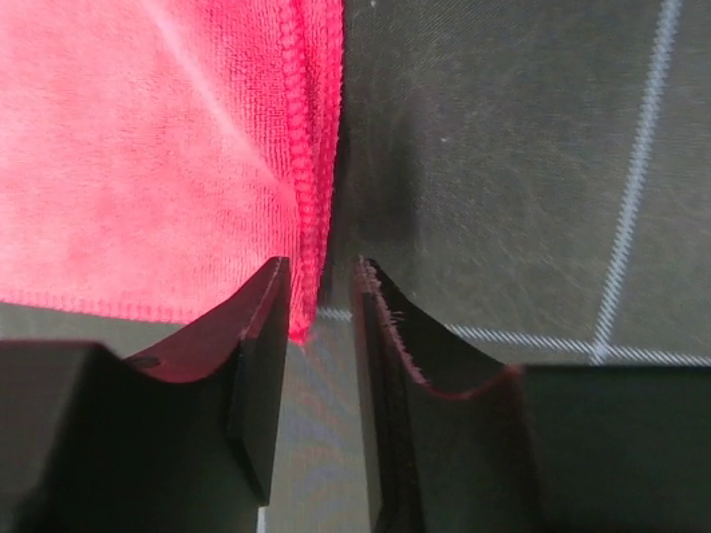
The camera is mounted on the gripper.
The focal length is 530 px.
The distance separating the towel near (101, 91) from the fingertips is 8.6cm.
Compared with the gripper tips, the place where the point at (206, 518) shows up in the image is lower.
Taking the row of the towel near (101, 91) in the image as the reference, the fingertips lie below it.
